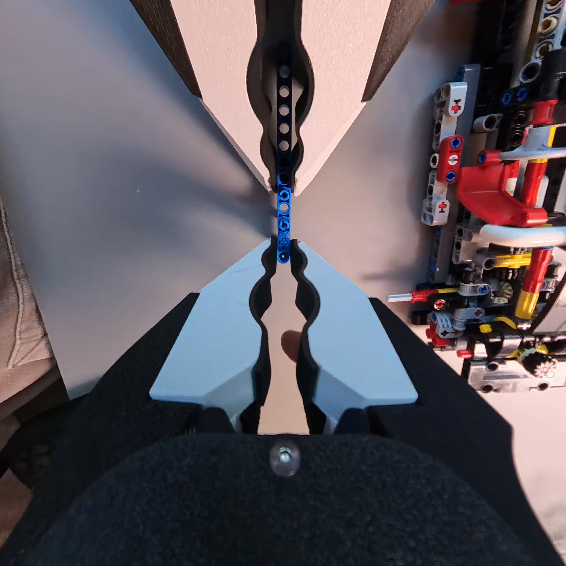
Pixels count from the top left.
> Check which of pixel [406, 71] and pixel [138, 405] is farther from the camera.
pixel [406, 71]
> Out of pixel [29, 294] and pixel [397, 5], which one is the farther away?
pixel [29, 294]
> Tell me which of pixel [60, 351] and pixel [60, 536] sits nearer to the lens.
pixel [60, 536]
